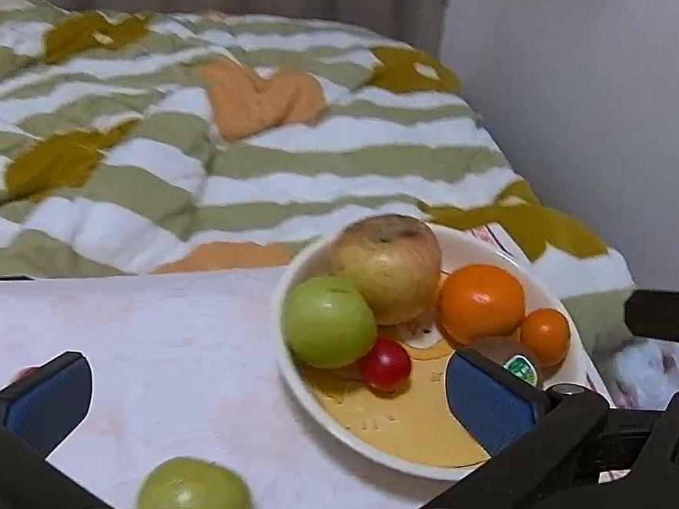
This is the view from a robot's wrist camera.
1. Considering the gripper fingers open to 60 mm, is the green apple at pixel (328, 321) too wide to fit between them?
Nope.
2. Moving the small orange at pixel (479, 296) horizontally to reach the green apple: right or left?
Left.
